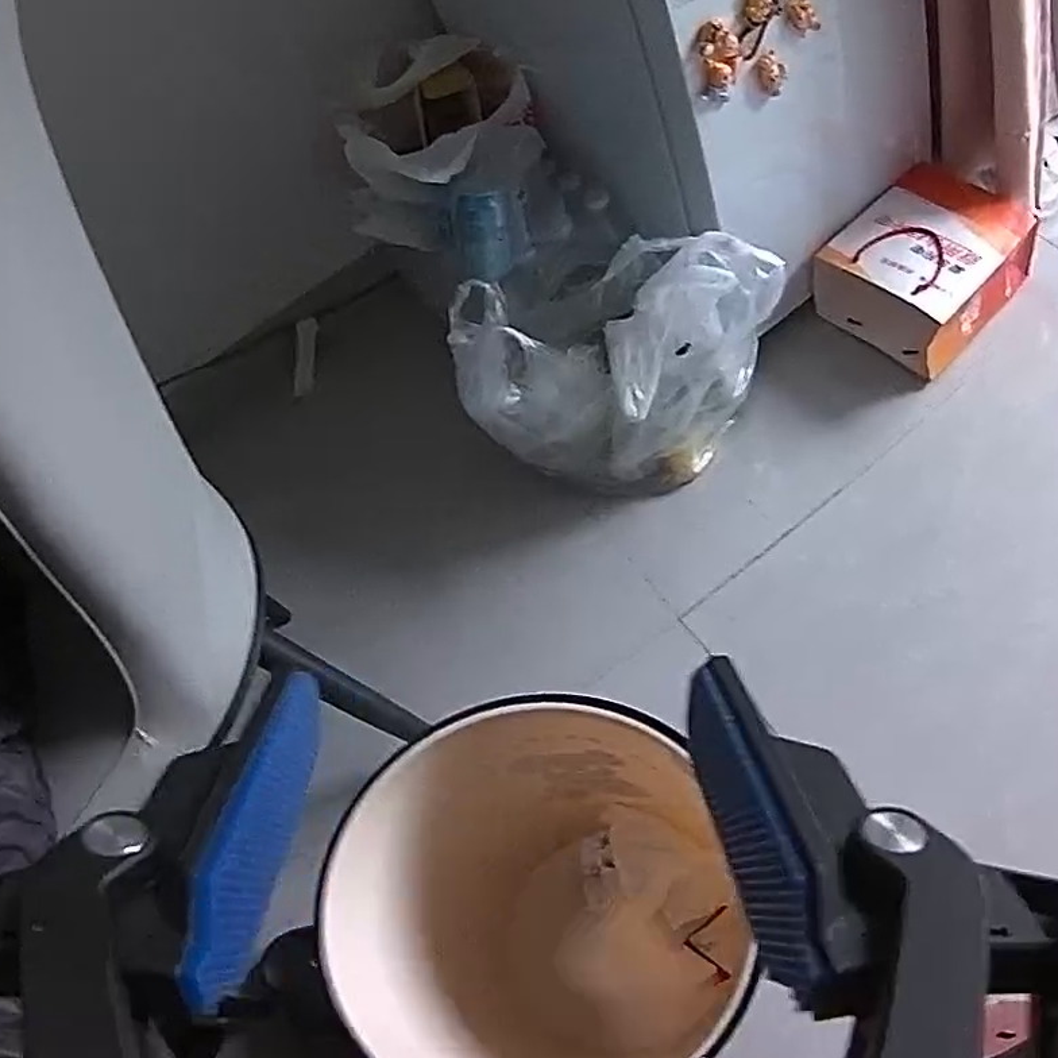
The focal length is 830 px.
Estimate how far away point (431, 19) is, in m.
1.10
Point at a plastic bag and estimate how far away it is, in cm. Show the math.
Pixel: (614, 385)
Edge pixels: (456, 378), (756, 356)
Apparent size = √((756 - 456)² + (378 - 356)²) = 301 px
Actual size ≈ 33.3 cm
Depth = focal length × actual size / apparent size = 830 × 33.3 / 301 = 91.8 cm
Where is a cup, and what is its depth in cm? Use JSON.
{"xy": [532, 921], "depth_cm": 55.7}
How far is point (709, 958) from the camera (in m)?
0.49
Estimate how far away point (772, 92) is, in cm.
79.3
